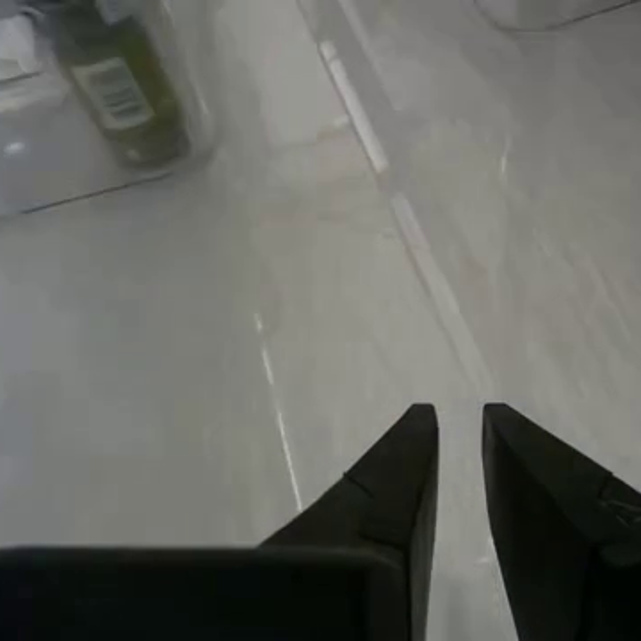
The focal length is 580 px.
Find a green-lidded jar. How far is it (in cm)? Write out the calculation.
Pixel: (104, 45)
Opposite edges: (76, 93), (158, 57)
Span in the image = √((158 − 76)² + (93 − 57)²) = 90 px
Actual span ≈ 4.1 cm
Distance from the camera = focal length × actual span / span in the image = 580 × 4.1 / 90 = 26.4 cm
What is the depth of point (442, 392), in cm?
22.0
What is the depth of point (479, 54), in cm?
32.9
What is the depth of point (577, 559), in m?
0.06
